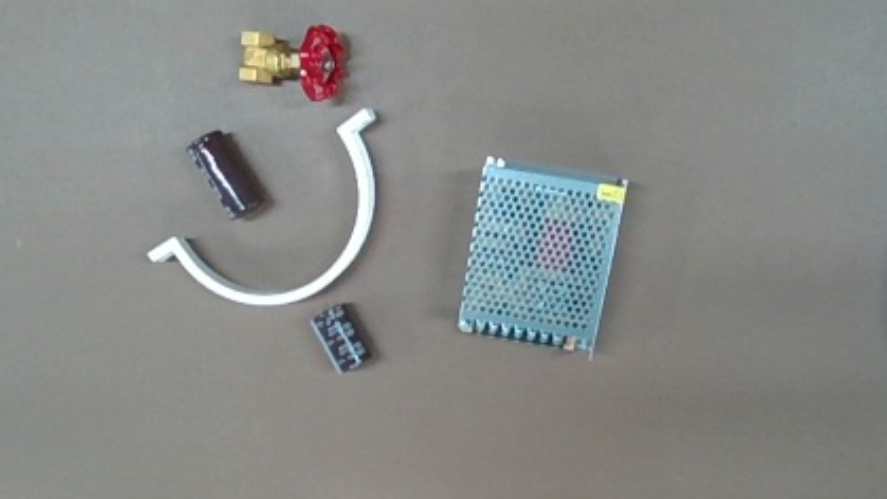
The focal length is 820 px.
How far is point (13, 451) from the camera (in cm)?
67.8
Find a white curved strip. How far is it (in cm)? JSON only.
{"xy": [172, 250], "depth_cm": 61.0}
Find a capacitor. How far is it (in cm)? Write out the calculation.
Pixel: (214, 155)
Edges: (202, 136), (253, 211)
Apparent size = √((253 − 202)² + (211 − 136)²) = 91 px
Actual size ≈ 6.4 cm
Distance from the camera = focal length × actual size ÷ apparent size = 820 × 6.4 ÷ 91 = 57.7 cm
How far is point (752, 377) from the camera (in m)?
0.615
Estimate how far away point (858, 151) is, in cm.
57.6
